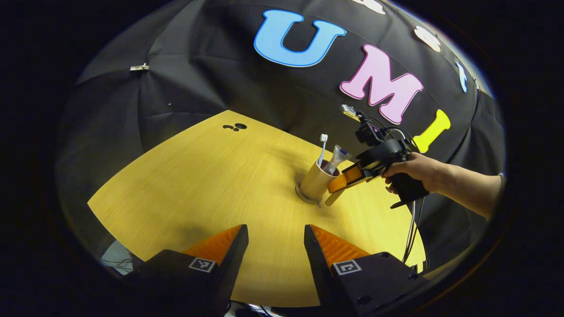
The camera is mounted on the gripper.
As seen in the photo, which lies farther from the camera: the table at (204, 185) or the coaster at (307, 197)?
Answer: the coaster
Find the distance between the point at (265, 251) and the camera. Round it. Write numbers in words.
Answer: nine inches
Tell which is farther away: the point at (302, 52) or the point at (225, 95).
Answer: the point at (225, 95)
When you look at this picture and think about how far things are from the camera, which would you say is nearer, the point at (319, 183) or the point at (210, 229)?
Answer: the point at (210, 229)
Estimate depth: the point at (347, 257). Round it. Write numbers in words.
Answer: three inches
